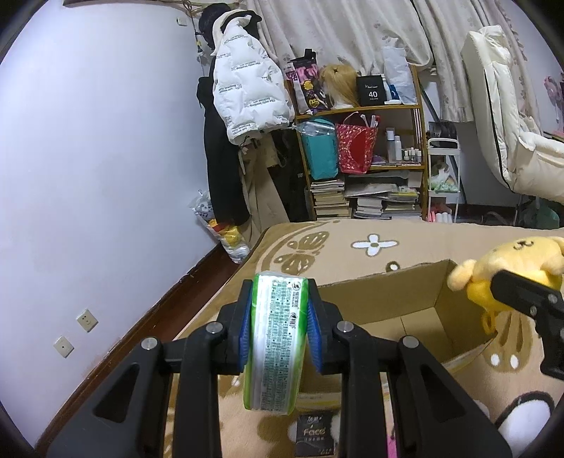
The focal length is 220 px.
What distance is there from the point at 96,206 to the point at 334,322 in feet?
3.46

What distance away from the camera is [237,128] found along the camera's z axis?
0.80m

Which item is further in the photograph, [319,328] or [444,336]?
[444,336]

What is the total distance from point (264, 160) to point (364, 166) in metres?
0.54

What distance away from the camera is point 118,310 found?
0.81 metres

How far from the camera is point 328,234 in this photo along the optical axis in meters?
0.59

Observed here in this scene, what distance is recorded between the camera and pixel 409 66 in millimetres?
703

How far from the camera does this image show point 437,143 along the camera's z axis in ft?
2.75

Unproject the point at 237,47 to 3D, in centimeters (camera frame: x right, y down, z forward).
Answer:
(-19.4, -85.6, 73.8)

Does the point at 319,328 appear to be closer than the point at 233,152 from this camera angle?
Yes

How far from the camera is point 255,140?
1065 mm

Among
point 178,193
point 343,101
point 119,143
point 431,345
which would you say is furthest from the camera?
point 178,193

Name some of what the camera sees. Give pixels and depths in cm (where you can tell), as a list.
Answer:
- shelf (384, 141): 107.9 cm
- carpet (416, 243): 45.4 cm
- white jacket (247, 88): 77.7 cm
- black tissue pack (314, 433)
- cardboard box (381, 299): 28.1 cm
- green tissue pack (277, 347): 8.7 cm

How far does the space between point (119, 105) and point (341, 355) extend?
122.3cm

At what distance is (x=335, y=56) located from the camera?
94.0 centimetres

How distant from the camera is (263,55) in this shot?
2.682 ft

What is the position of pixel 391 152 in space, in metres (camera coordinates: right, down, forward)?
(0.627, -0.435, 1.037)

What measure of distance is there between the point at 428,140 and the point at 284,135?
32.73 inches
